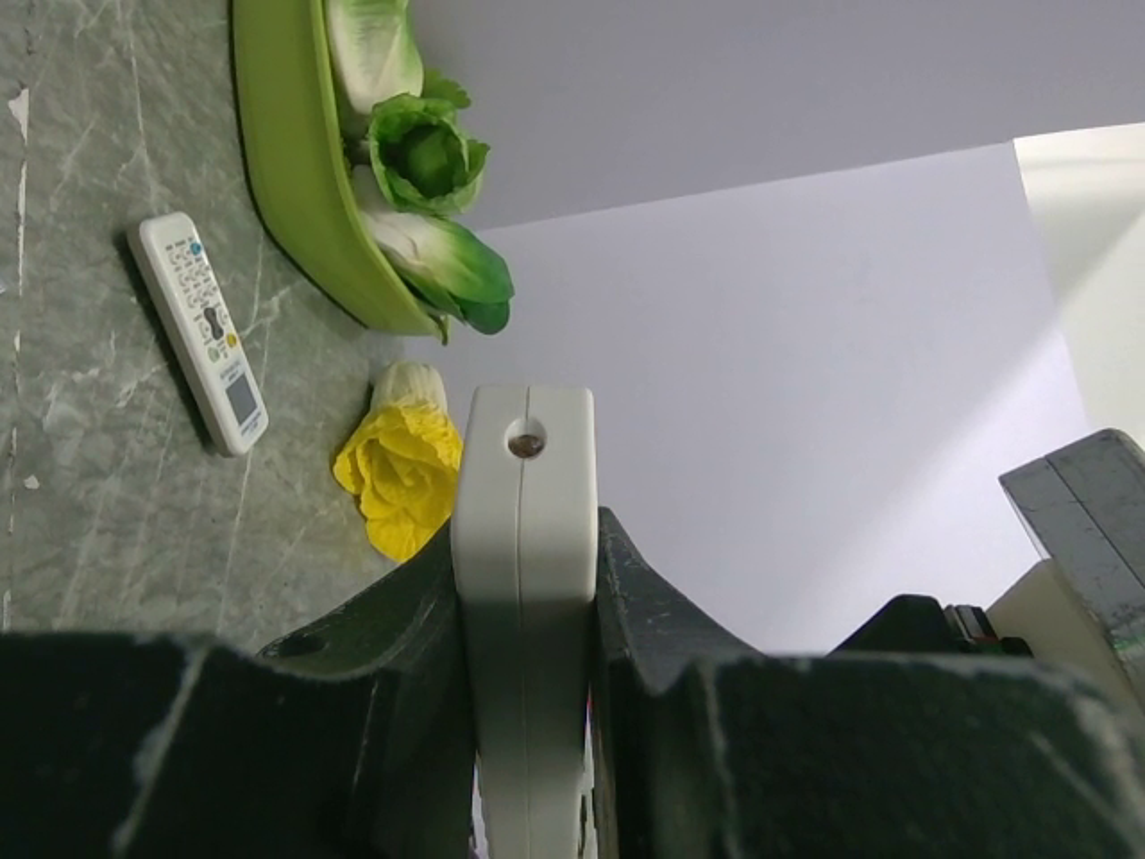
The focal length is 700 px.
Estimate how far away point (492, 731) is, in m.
0.111
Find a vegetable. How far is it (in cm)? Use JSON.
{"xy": [455, 272], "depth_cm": 62.6}
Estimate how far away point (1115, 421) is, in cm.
95.2
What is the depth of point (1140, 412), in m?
0.953
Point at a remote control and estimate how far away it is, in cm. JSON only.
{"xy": [165, 242], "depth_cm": 35.2}
